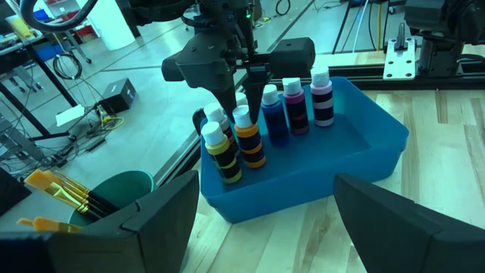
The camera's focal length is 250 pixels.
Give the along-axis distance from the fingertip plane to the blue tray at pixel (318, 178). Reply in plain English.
Depth-wise, along the approach, the blue tray at pixel (318, 178) lies in front of the fingers by 0.160 m.
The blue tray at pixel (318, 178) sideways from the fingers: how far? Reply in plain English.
Laterally, the blue tray at pixel (318, 178) lies away from the gripper tips by 0.076 m to the right.
